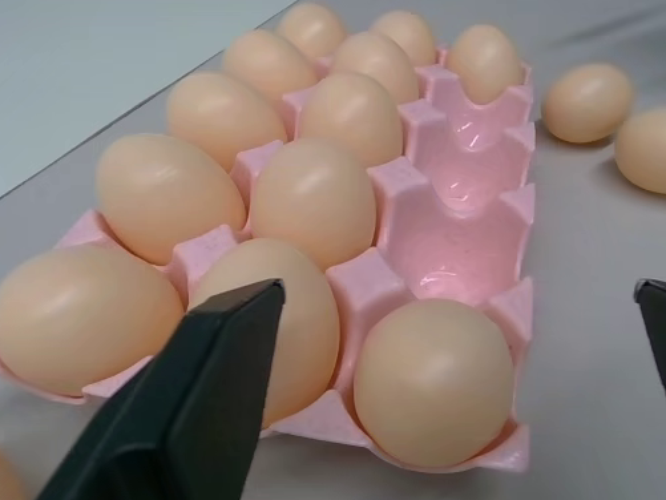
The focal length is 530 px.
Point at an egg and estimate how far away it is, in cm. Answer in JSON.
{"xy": [435, 370], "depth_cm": 11.5}
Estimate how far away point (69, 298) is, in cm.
12.1
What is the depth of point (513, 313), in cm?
14.1
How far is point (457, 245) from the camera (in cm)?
18.1
